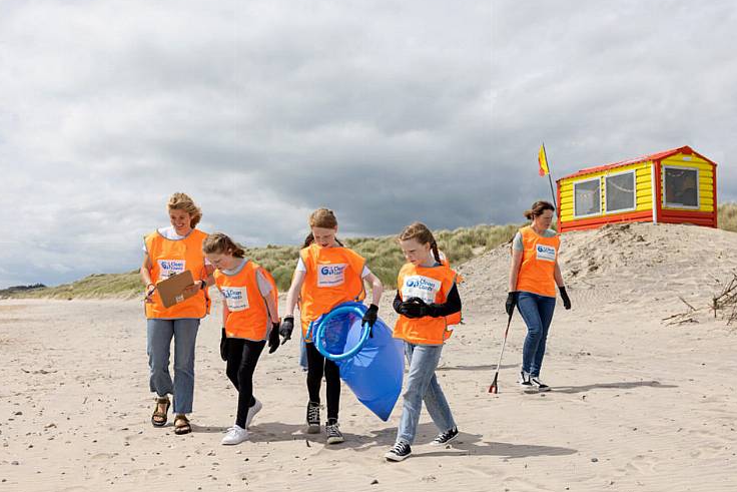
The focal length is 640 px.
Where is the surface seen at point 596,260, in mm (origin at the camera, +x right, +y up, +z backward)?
(7285, -451, -20523)

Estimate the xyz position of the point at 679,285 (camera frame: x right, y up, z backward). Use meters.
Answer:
(8.56, -1.08, -17.64)

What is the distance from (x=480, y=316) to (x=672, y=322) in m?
5.38

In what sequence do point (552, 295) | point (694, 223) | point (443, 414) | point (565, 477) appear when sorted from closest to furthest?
point (565, 477) → point (443, 414) → point (552, 295) → point (694, 223)

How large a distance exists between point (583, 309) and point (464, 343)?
19.5ft

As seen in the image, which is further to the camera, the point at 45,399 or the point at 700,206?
the point at 700,206

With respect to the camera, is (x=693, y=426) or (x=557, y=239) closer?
(x=693, y=426)

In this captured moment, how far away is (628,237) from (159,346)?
18.5 meters

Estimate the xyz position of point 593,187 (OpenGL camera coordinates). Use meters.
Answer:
(8.64, 2.23, -24.68)

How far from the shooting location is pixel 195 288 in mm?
5919

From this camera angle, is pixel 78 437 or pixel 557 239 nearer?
pixel 78 437

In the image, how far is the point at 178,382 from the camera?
6094 millimetres

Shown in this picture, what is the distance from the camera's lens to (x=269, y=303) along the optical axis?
564cm

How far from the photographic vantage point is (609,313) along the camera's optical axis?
54.4 ft

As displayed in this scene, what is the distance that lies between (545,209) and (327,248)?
297 centimetres

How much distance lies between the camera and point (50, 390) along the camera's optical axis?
866 centimetres

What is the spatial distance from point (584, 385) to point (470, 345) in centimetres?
465

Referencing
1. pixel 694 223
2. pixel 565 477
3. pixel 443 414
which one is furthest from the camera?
pixel 694 223

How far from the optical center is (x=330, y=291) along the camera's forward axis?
5552mm

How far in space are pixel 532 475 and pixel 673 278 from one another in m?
15.7

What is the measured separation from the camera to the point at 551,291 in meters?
7.39

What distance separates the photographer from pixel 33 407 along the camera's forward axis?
24.6 feet

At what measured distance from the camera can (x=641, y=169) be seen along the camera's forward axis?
22.8 metres
